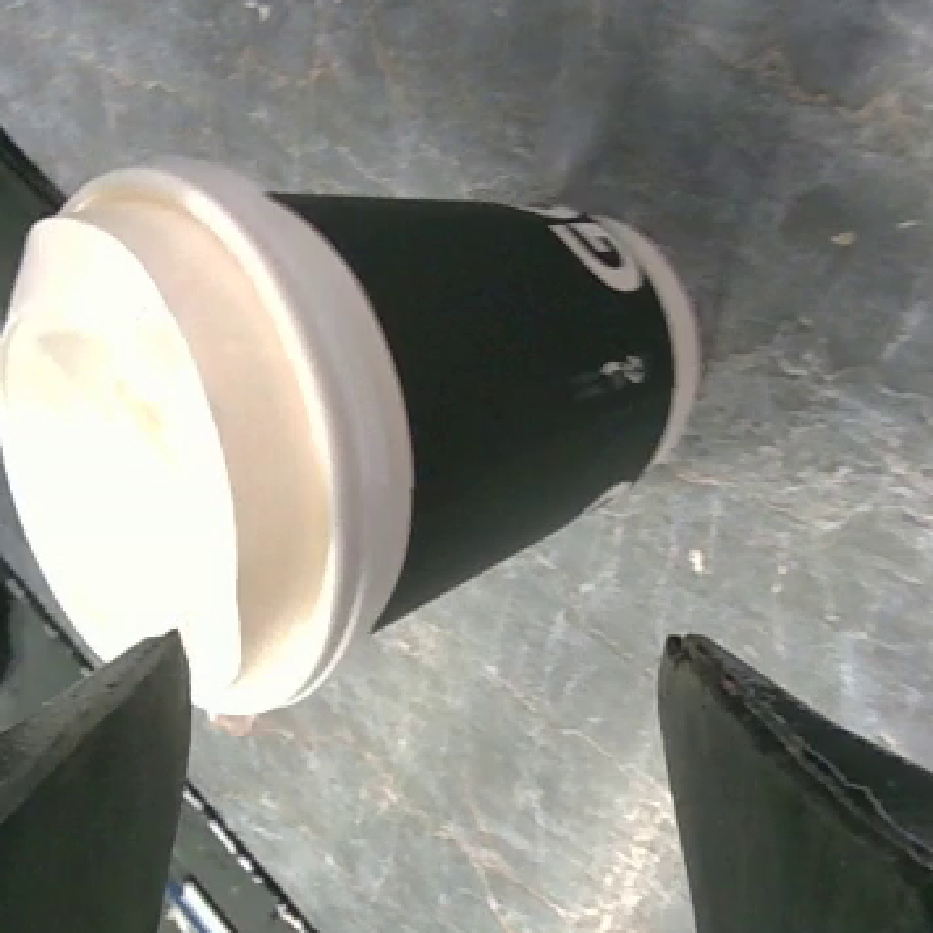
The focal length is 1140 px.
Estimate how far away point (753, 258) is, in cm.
21.9
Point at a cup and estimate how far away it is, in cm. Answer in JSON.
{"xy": [336, 389], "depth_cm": 15.1}
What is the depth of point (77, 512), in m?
0.187
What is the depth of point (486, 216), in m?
0.204
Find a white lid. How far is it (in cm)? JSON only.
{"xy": [205, 420], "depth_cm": 14.7}
